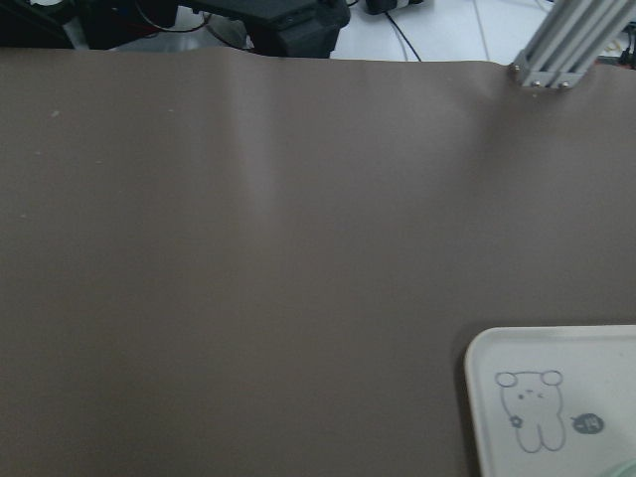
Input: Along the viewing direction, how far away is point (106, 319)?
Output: 37.1 centimeters
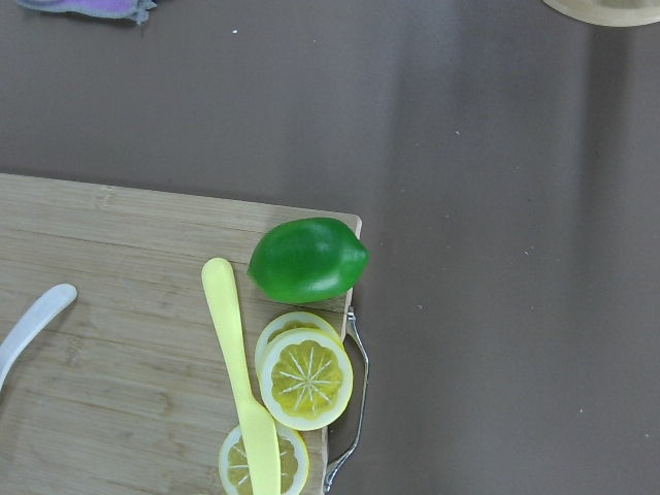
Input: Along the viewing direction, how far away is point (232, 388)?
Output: 30.9 centimeters
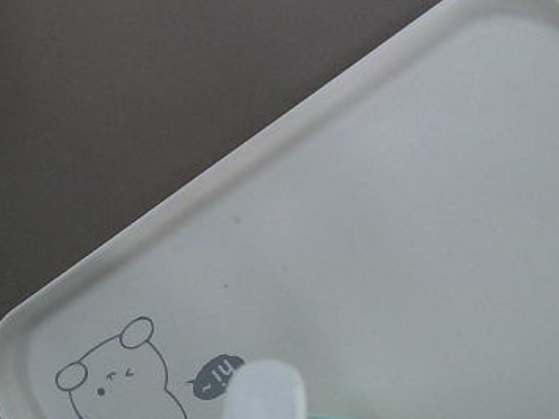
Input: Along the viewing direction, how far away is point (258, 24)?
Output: 33.5 centimeters
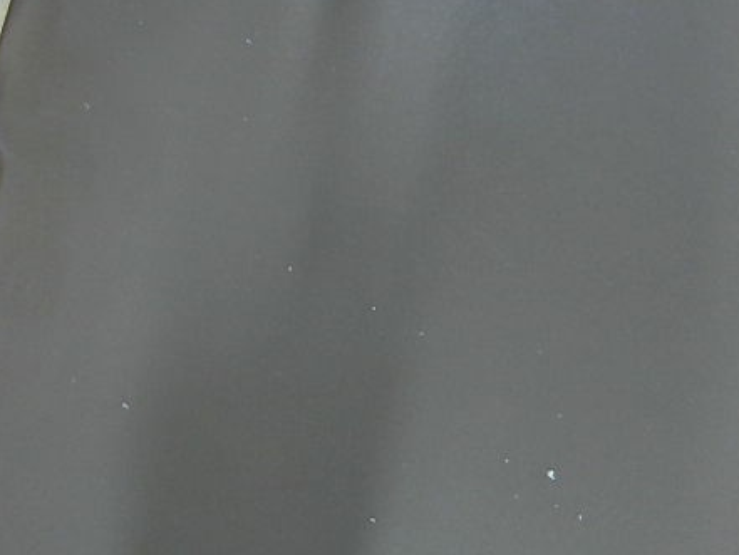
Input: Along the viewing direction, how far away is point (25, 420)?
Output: 33.4 centimeters
